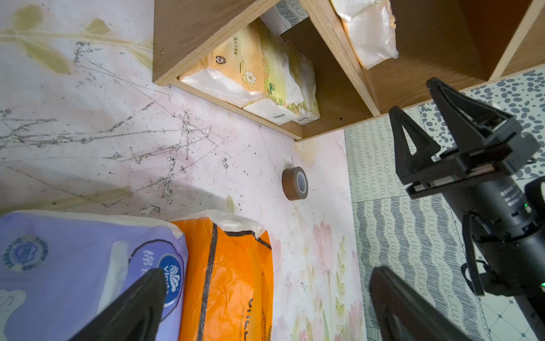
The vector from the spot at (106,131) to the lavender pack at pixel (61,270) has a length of 110 mm.
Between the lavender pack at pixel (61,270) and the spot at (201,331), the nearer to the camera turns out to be the lavender pack at pixel (61,270).
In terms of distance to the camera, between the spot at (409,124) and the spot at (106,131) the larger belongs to the spot at (409,124).
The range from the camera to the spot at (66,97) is 162 mm.
